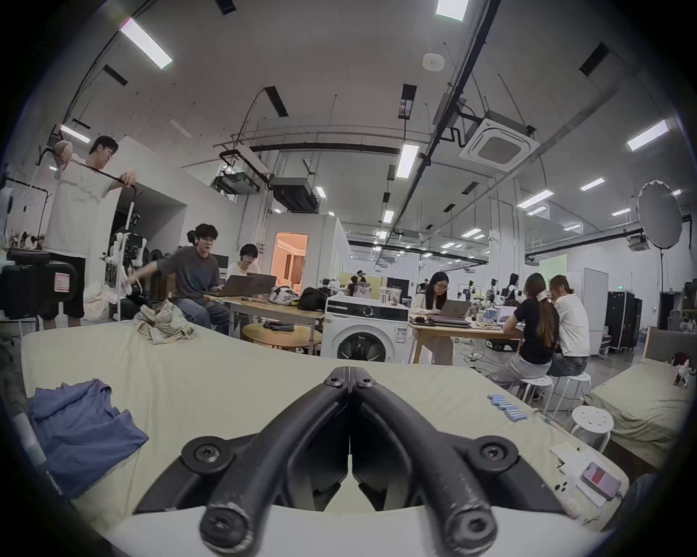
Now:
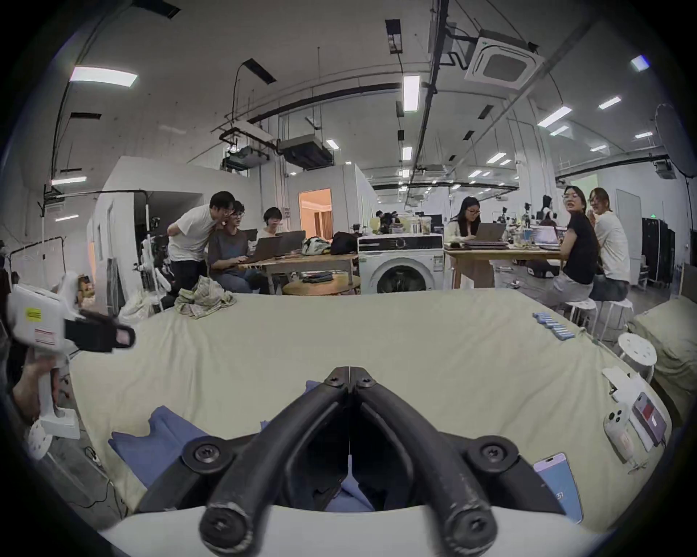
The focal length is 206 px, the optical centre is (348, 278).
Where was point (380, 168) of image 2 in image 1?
[359, 224]
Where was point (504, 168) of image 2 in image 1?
[477, 242]
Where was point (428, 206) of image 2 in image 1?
[398, 269]
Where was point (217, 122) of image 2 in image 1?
[223, 138]
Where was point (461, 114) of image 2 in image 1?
[448, 187]
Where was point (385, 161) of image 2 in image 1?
[366, 219]
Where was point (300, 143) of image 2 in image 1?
[292, 184]
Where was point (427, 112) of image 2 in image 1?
[416, 181]
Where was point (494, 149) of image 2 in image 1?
[471, 224]
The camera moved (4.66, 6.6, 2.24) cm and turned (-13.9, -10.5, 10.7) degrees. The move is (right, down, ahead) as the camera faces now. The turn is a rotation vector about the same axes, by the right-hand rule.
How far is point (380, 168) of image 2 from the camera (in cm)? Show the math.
Same point in image 1: (359, 224)
Lens distortion: too large to triangulate
Depth ≈ 714.7 cm
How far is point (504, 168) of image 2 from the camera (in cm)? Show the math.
Same point in image 1: (477, 242)
Lens distortion: too large to triangulate
Depth ≈ 526.5 cm
